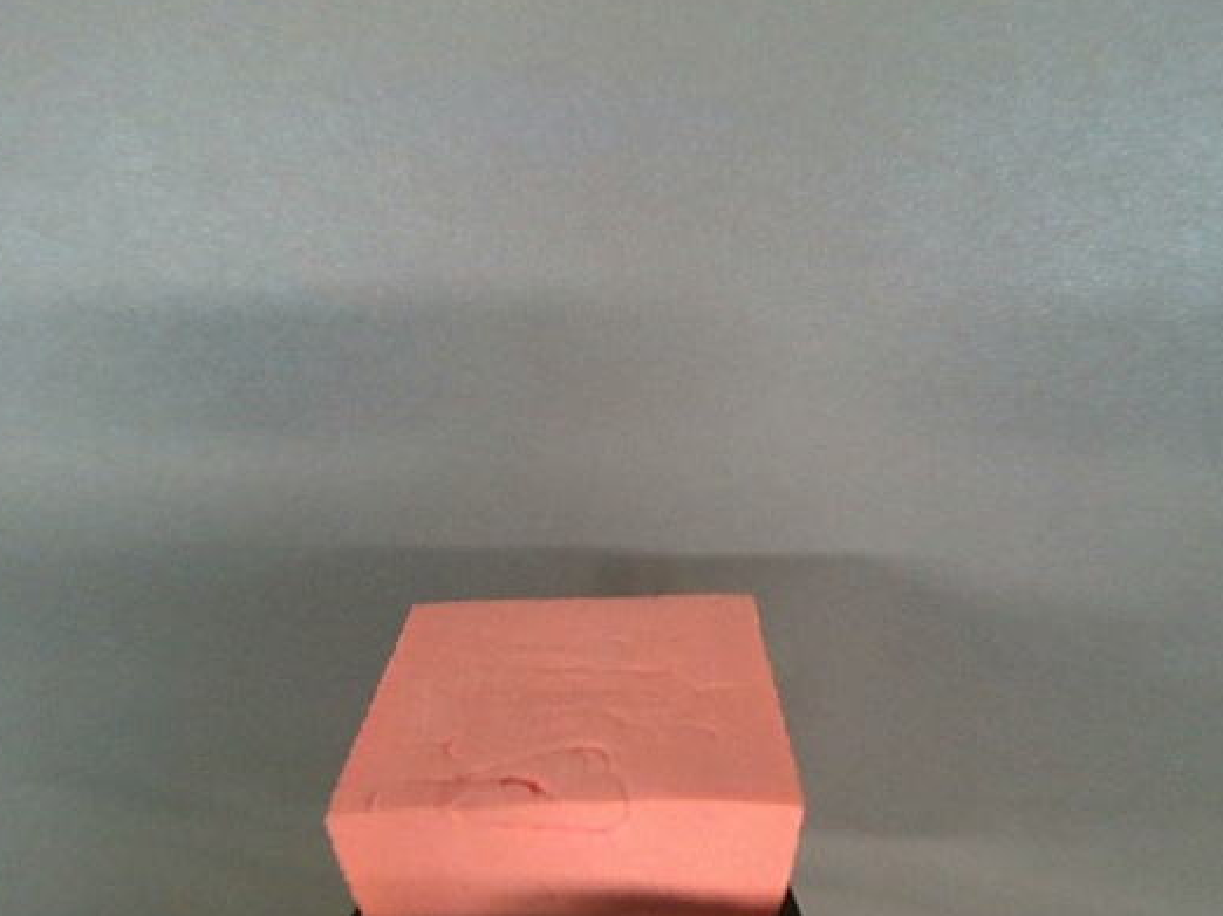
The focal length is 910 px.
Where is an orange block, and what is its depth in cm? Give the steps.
Location: (563, 818)
Edges: (339, 858), (795, 848)
Apparent size = sqrt((795 - 339)^2 + (858 - 848)^2) = 456 px
Actual size: about 6.1 cm
Distance = focal length * actual size / apparent size = 910 * 6.1 / 456 = 12.2 cm
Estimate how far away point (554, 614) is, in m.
0.160
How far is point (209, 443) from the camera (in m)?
0.235
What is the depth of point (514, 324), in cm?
21.6
